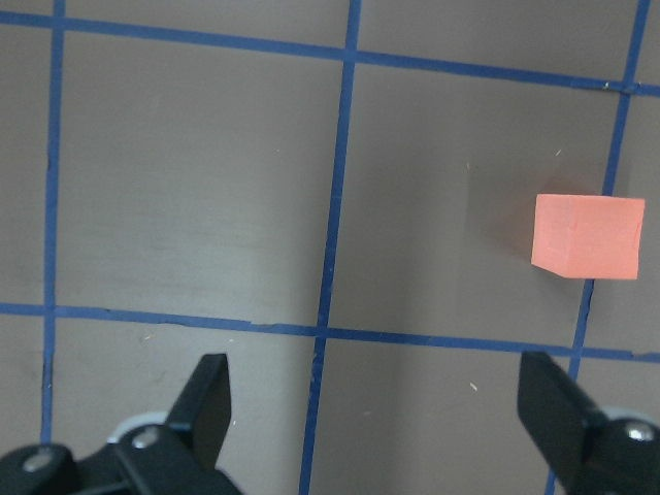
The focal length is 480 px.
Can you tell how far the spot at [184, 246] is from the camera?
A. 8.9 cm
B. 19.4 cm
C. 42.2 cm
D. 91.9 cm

C

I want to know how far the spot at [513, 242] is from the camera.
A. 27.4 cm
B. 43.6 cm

B

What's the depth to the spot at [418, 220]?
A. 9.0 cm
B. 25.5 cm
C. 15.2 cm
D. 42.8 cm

D

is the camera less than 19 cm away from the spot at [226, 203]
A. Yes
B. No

B

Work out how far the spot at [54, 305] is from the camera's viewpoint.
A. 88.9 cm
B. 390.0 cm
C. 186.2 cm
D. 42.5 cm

D

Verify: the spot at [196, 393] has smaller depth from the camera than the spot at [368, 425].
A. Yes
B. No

A

